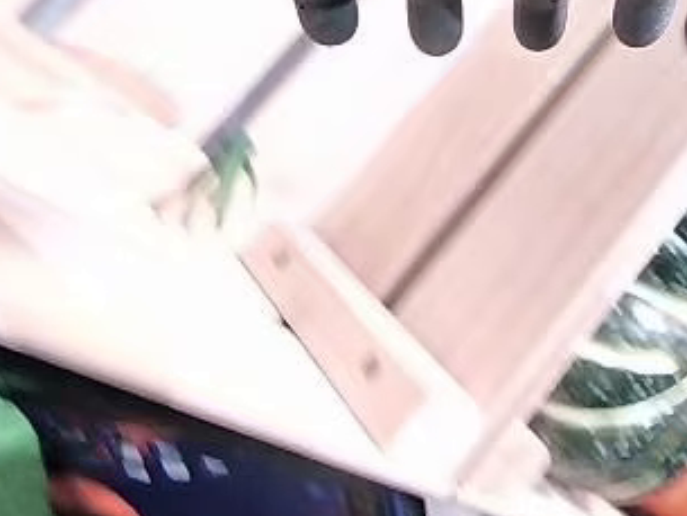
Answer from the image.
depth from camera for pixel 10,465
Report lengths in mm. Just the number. 267
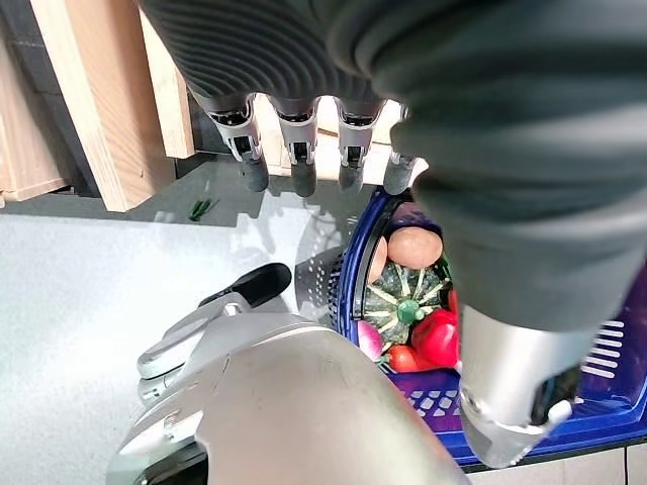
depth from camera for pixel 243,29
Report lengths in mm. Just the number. 62
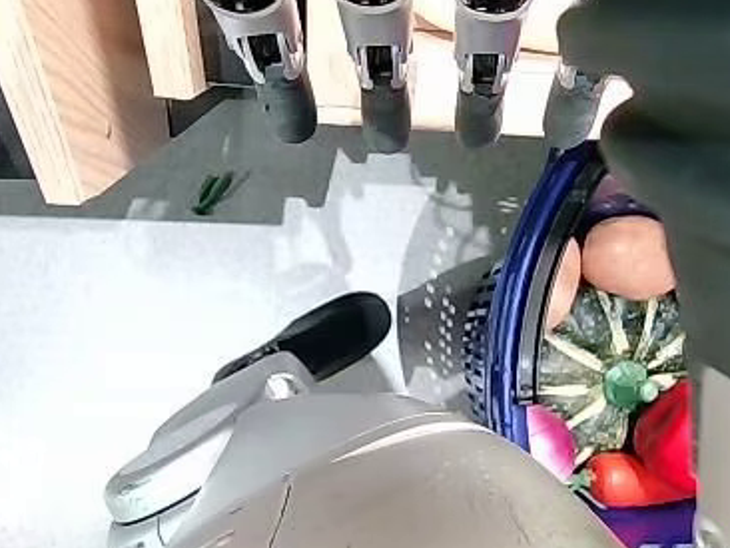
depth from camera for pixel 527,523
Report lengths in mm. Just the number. 106
